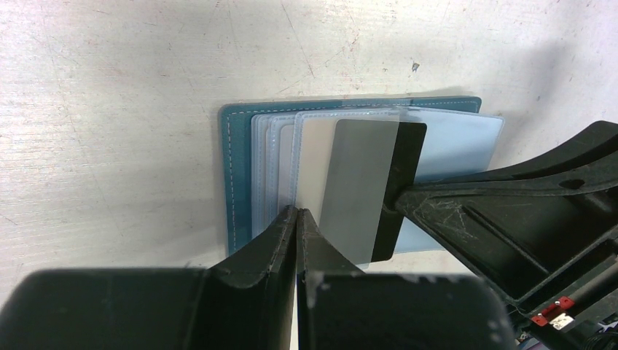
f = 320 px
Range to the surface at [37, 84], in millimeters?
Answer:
100
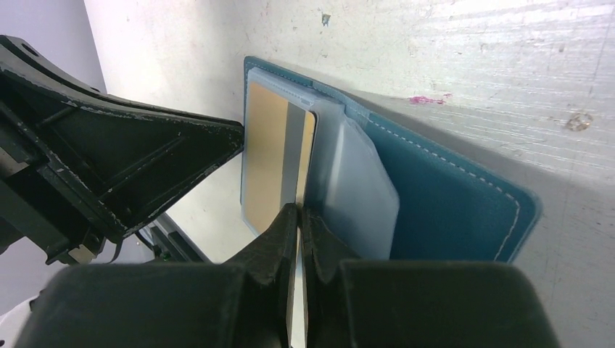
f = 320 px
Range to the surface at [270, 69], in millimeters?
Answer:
166
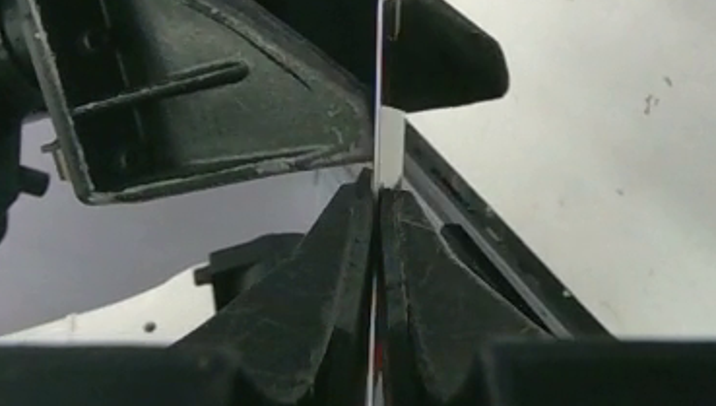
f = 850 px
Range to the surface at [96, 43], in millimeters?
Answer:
206
